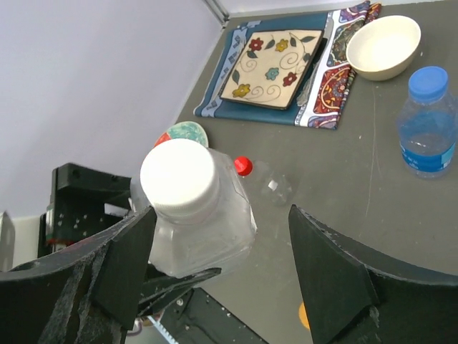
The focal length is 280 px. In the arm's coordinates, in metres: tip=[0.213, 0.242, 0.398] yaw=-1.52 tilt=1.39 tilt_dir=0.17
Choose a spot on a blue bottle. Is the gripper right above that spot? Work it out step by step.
Blue bottle: at (426, 120)
Going straight down, the gripper lands at: (356, 284)
Error right in the picture ≈ 0.133 m
Error up in the picture ≈ 0.142 m
Picture right, in the arm's axes = (cos(yaw), sin(yaw)) = (cos(-1.52), sin(-1.52)) = (0.051, -0.999)
Picture up, in the arm's axes = (-sin(yaw), cos(yaw)) = (0.999, 0.051)
Move = error right × picture right + error up × picture up = 0.133 × (0.051, -0.999) + 0.142 × (0.999, 0.051) = (0.149, -0.126) m
Target = tip + move = (0.213, 0.242) + (0.149, -0.126) = (0.362, 0.116) m
Length of the move = √(0.149² + (-0.126)²) = 0.195 m
Lined up (within 0.02 m)? 0.195 ≥ 0.02, so no
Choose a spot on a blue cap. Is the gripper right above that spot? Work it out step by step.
Blue cap: at (428, 84)
Going straight down, the gripper lands at: (356, 284)
Error right in the picture ≈ 0.138 m
Error up in the picture ≈ 0.153 m
Picture right, in the arm's axes = (cos(yaw), sin(yaw)) = (cos(-1.52), sin(-1.52)) = (0.051, -0.999)
Picture up, in the arm's axes = (-sin(yaw), cos(yaw)) = (0.999, 0.051)
Move = error right × picture right + error up × picture up = 0.138 × (0.051, -0.999) + 0.153 × (0.999, 0.051) = (0.160, -0.130) m
Target = tip + move = (0.213, 0.242) + (0.160, -0.130) = (0.373, 0.112) m
Length of the move = √(0.160² + (-0.130)²) = 0.206 m
Lined up (within 0.02 m)? 0.206 ≥ 0.02, so no
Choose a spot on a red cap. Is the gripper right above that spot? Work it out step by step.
Red cap: at (244, 165)
Going straight down, the gripper lands at: (356, 284)
Error right in the picture ≈ -0.104 m
Error up in the picture ≈ 0.164 m
Picture right, in the arm's axes = (cos(yaw), sin(yaw)) = (cos(-1.52), sin(-1.52)) = (0.051, -0.999)
Picture up, in the arm's axes = (-sin(yaw), cos(yaw)) = (0.999, 0.051)
Move = error right × picture right + error up × picture up = -0.104 × (0.051, -0.999) + 0.164 × (0.999, 0.051) = (0.159, 0.112) m
Target = tip + move = (0.213, 0.242) + (0.159, 0.112) = (0.372, 0.354) m
Length of the move = √(0.159² + 0.112²) = 0.194 m
Lined up (within 0.02 m)? 0.194 ≥ 0.02, so no
